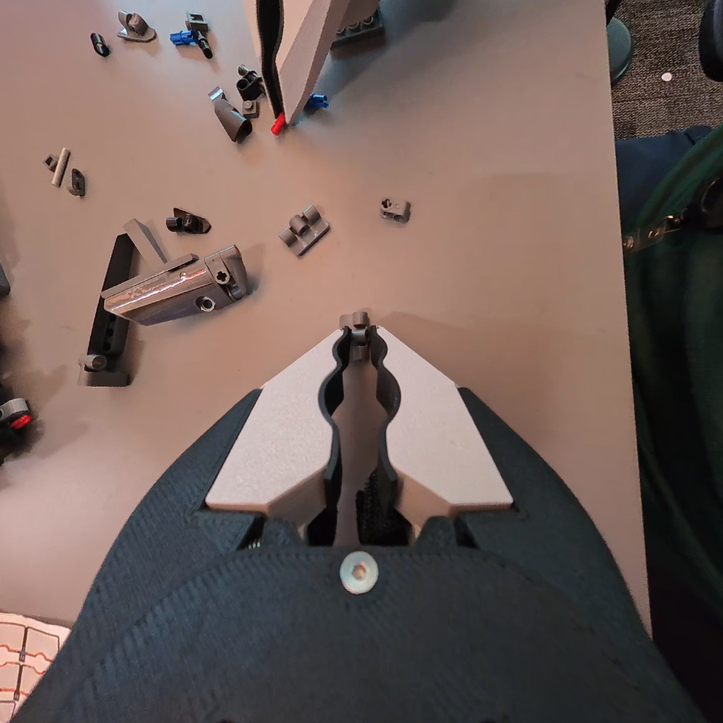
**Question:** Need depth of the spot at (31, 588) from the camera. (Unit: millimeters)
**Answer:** 165 millimeters

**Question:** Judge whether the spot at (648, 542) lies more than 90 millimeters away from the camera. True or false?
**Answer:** true

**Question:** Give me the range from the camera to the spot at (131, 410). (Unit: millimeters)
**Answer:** 168 millimeters

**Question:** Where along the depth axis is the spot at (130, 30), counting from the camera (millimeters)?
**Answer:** 188 millimeters

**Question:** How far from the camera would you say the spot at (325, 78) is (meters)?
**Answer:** 0.171 meters

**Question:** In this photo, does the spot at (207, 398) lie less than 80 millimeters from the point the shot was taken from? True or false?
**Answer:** false

